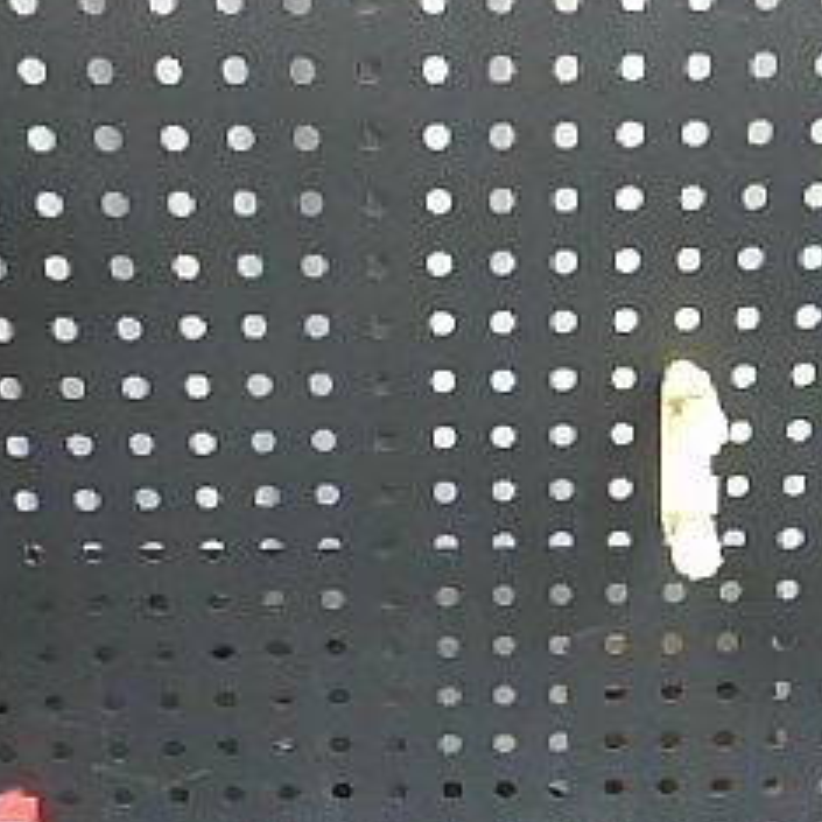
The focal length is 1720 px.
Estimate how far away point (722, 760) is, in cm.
50.1
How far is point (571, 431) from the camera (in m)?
0.456
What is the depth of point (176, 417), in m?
0.447
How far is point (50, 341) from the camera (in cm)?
43.6
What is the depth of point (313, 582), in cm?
47.3
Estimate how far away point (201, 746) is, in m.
0.494
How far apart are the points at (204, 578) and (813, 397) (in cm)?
17.1
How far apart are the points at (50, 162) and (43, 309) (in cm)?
3.6
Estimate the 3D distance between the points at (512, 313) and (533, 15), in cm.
7.2
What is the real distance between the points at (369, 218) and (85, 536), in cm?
11.5
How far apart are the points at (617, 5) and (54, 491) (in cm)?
18.9
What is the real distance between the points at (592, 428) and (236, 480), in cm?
9.6
